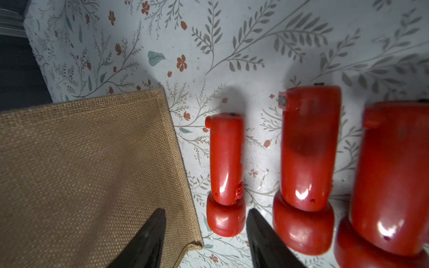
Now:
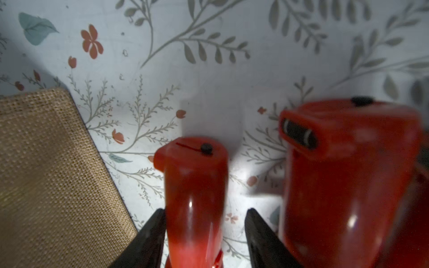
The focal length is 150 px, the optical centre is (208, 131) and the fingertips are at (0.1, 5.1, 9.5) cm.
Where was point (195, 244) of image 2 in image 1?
[226, 169]
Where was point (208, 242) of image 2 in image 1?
[234, 170]
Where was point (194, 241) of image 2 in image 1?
[226, 167]
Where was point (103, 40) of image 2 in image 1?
[187, 62]
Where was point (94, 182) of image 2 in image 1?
[168, 145]
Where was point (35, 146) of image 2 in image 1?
[147, 117]
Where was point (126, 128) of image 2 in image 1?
[192, 110]
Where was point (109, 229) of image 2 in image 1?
[173, 178]
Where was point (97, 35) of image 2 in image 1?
[185, 59]
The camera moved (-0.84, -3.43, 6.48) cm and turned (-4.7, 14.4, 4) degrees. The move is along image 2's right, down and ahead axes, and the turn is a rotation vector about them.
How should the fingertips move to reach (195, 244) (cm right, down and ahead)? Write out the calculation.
Match in image 1: (226, 169)
Lens distortion: small
Without the rotation = (226, 169) rotated by (4.7, -14.4, -4) degrees = (190, 156)
Parallax in y = 156 - 244 = -88 px
Pixels from centre = 156 - 131 = 25 px
Depth = (focal length · move down - pixels from centre · move ahead) / parallax = (150 · (-3.43) - 25 · 6.48) / (-88) = (-514.5 - 162) / (-88) = -676.5 / (-88) = 7.7 cm
Right of the camera ≈ -0.7 cm
Down from the camera ≈ 5.4 cm
Offset = (right, down, depth) - fingertips = (-0.7, 5.4, 7.7) - (0.1, 5.1, 9.5) = (-0.8, 0.3, -1.8) cm
Is that point where the fingertips would close? yes
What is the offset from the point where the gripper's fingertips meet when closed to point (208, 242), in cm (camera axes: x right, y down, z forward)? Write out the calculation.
Match in image 1: (234, 170)
Lens distortion: small
Without the rotation = (234, 170) rotated by (4.7, -14.4, -4) degrees = (198, 156)
Parallax in y = 156 - 242 = -86 px
Pixels from centre = 156 - 131 = 25 px
Depth = (focal length · move down - pixels from centre · move ahead) / parallax = (150 · (-3.43) - 25 · 6.48) / (-86) = (-514.5 - 162) / (-86) = -676.5 / (-86) = 7.9 cm
Right of the camera ≈ 0.0 cm
Down from the camera ≈ 5.4 cm
Offset = (right, down, depth) - fingertips = (0.0, 5.4, 7.9) - (0.1, 5.1, 9.5) = (-0.1, 0.3, -1.6) cm
Is that point where the fingertips would close? yes
